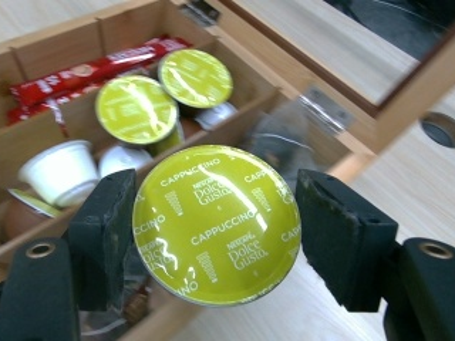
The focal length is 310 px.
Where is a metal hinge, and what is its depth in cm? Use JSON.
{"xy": [327, 114], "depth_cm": 21.4}
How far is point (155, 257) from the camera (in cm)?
8.3
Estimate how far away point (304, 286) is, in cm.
22.6
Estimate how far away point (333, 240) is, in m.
0.078
